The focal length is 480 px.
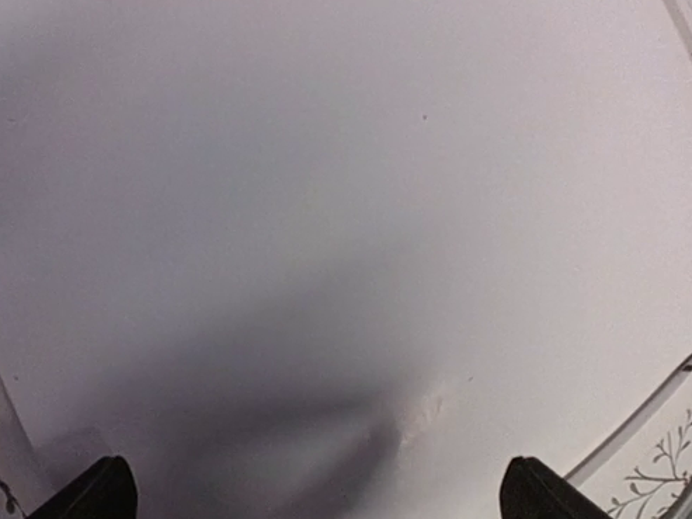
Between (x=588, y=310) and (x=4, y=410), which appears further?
(x=588, y=310)

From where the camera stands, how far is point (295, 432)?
0.399 ft

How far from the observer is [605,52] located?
168mm

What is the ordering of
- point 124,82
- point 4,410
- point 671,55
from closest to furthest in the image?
1. point 4,410
2. point 124,82
3. point 671,55

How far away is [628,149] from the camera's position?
166 mm

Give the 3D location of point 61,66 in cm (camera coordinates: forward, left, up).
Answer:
(11.0, 8.0, 5.4)

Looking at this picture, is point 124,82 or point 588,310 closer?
point 124,82

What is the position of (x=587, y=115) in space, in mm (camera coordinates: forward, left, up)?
(160, -92, 53)

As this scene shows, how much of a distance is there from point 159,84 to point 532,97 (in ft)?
0.40

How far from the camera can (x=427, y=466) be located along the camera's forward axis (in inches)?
5.15

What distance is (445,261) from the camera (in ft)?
0.45

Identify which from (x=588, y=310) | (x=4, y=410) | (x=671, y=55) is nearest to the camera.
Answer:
(x=4, y=410)

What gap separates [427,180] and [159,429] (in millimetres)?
101

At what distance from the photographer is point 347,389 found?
12.7cm

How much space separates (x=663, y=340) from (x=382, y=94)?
0.483ft

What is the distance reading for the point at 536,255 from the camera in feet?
0.48

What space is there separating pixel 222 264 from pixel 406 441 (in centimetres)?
7.1

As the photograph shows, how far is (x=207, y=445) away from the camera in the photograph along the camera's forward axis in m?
0.11

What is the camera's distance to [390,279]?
133 mm

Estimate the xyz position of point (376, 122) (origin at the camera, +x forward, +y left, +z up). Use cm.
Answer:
(13.5, -0.9, 4.0)

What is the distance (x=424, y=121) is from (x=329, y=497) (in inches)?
4.42

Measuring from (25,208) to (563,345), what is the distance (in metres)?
0.17

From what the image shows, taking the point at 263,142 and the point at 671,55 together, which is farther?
the point at 671,55
